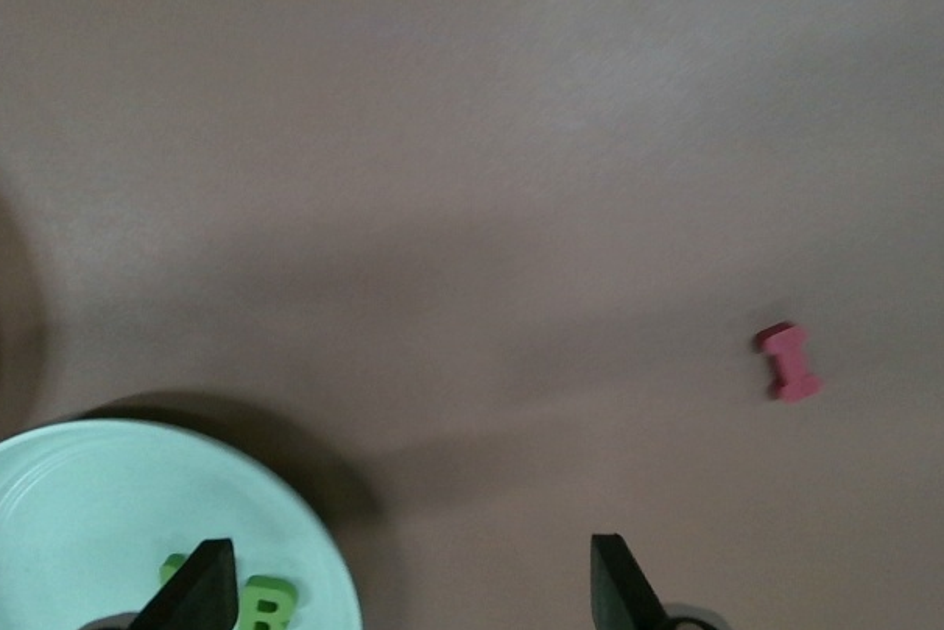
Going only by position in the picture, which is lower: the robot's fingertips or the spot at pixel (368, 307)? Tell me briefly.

In the picture, the robot's fingertips appear lower than the spot at pixel (368, 307).

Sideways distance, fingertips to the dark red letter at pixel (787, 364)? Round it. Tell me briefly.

6 in right, more or less.

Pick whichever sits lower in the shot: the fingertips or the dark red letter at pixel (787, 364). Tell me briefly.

In the shot, the fingertips appear lower than the dark red letter at pixel (787, 364).

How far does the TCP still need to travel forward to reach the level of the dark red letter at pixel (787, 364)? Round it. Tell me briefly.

3 in from the fingertips.

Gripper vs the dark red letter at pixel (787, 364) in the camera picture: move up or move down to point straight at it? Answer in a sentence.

Go up to aim at the dark red letter at pixel (787, 364).

